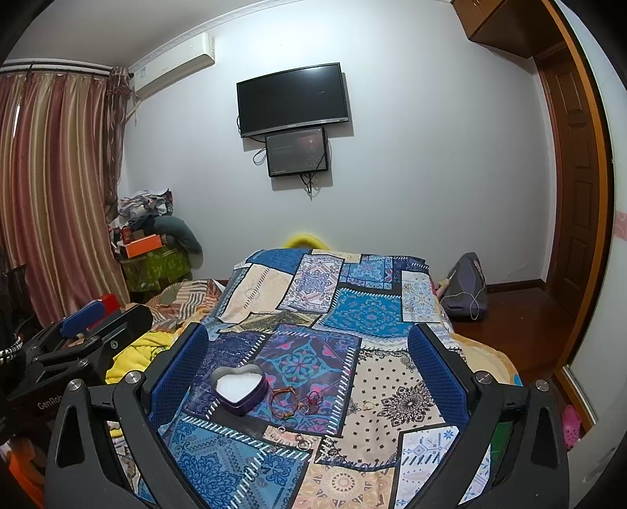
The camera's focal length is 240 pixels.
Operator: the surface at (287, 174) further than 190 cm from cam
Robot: no
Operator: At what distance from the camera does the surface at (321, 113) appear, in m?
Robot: 1.316
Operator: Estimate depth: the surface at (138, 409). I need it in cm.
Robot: 4.9
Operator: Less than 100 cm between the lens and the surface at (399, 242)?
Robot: no
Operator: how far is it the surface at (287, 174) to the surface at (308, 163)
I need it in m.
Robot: 0.154
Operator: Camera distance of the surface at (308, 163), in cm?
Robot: 144.0
